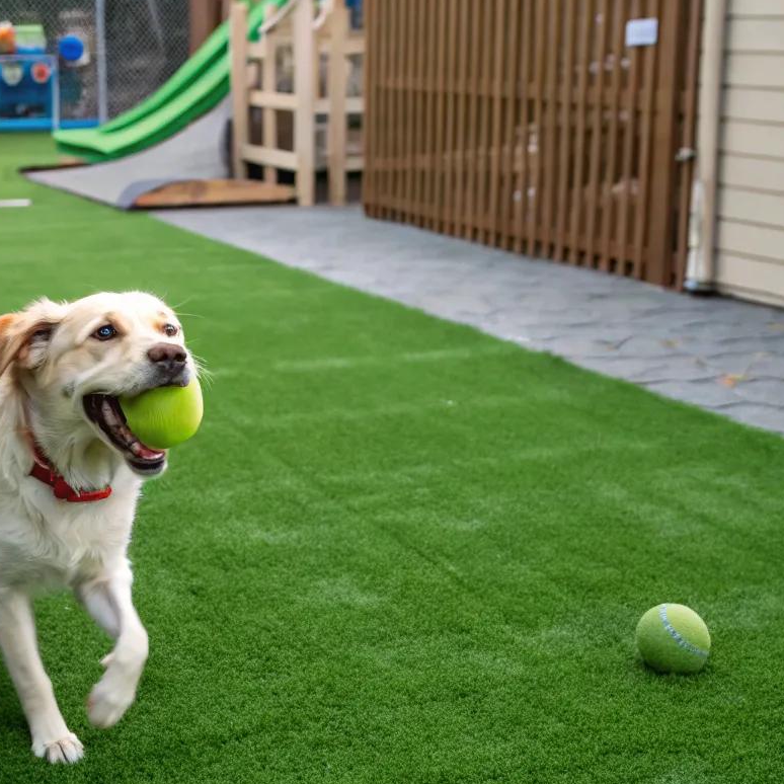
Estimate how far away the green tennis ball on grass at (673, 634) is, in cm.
311.5
